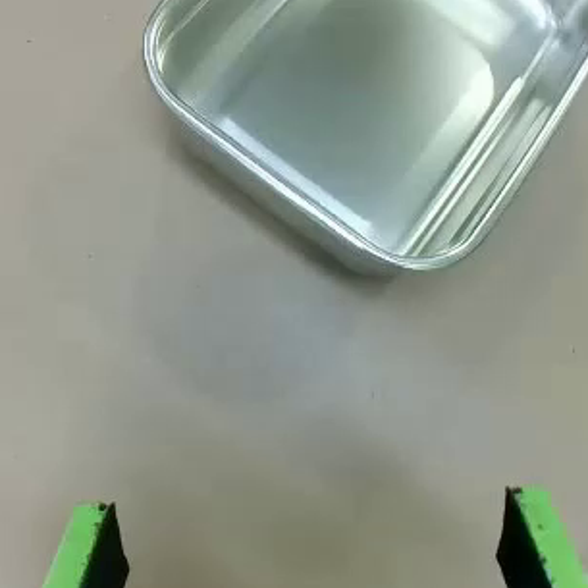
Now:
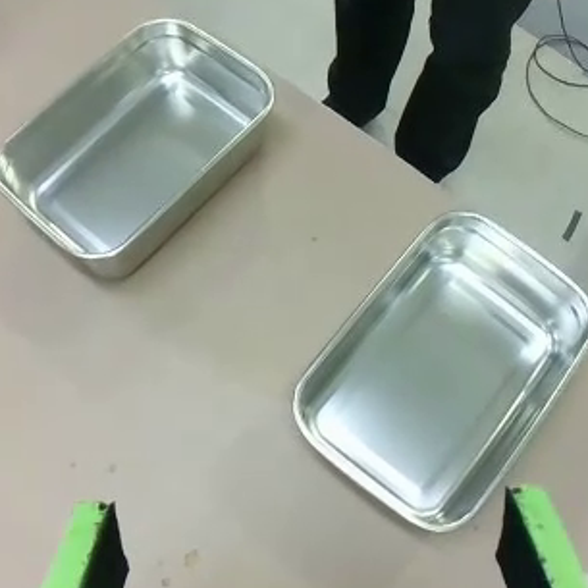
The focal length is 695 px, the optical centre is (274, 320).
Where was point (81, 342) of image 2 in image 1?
[335, 396]
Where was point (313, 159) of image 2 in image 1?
out of view
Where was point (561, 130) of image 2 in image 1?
out of view
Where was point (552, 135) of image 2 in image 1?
hidden
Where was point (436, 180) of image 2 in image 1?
hidden
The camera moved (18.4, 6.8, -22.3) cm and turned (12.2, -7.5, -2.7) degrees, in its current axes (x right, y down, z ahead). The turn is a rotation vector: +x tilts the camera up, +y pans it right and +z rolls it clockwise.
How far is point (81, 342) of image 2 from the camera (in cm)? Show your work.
In image 1: (335, 396)
Lens distortion: small
Without the rotation = (335, 396) rotated by (-12.2, 7.5, 2.7) degrees = (426, 560)
Parallax in x = 426 − 81 = 345 px
Pixels from centre = 426 − 274 = 152 px
Depth = (focal length × move right − pixels from centre × move ahead) / parallax = (695 × 18.4 − 152 × (-22.3)) / 345 = (12788 − (-3389.6)) / 345 = 16177.6 / 345 = 46.9 cm
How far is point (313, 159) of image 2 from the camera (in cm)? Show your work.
In image 1: out of view, so can't triangulate
Depth by eye ≈ 50.8 cm
